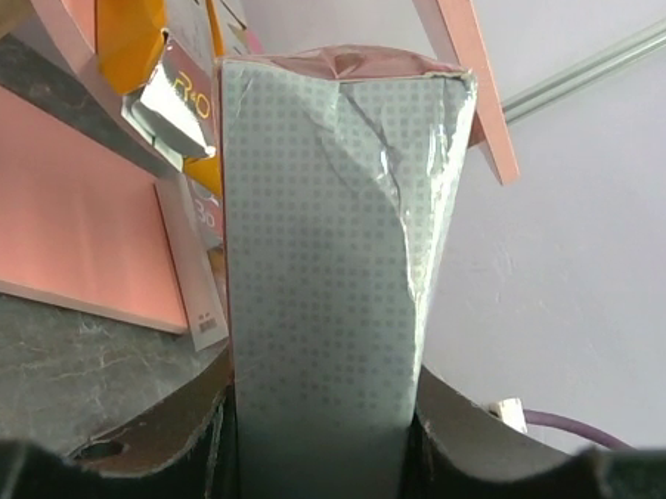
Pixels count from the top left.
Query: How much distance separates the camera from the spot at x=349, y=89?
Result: 7.8 cm.
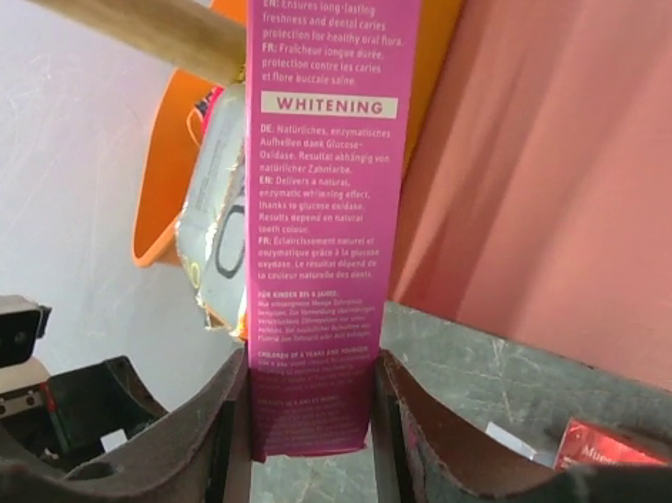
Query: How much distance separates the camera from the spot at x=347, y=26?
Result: 10.2 cm.
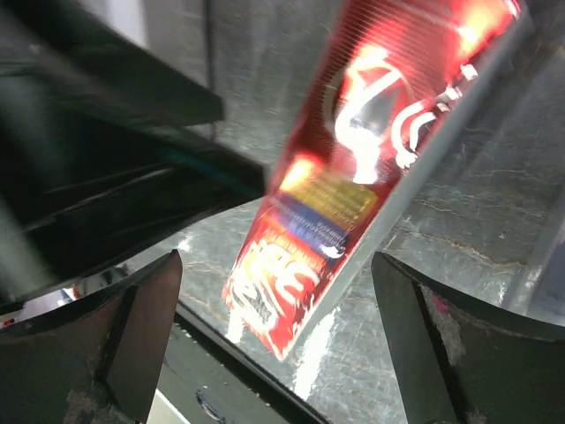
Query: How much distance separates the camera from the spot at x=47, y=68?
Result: 8.1 cm.
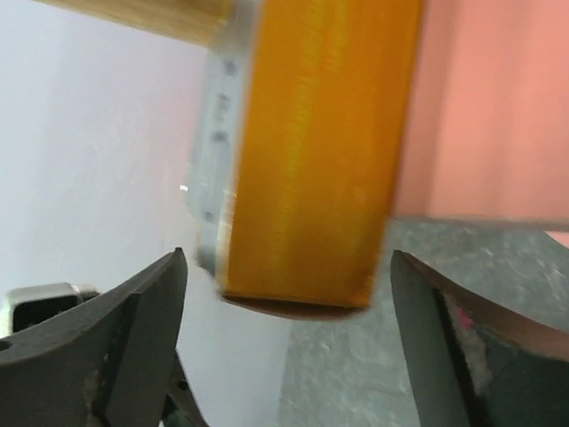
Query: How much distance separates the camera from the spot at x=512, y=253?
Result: 30.7 cm.
